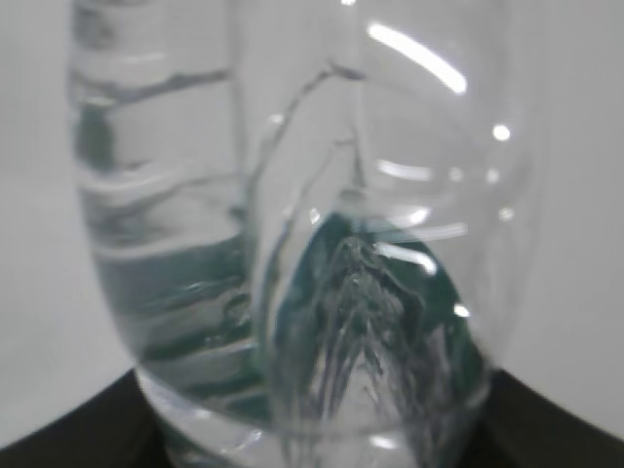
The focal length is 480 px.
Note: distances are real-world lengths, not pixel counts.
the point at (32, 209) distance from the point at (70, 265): 0.04 m
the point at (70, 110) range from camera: 0.26 m
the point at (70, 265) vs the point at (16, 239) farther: The point at (70, 265)
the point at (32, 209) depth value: 0.24 m
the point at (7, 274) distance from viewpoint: 0.22 m
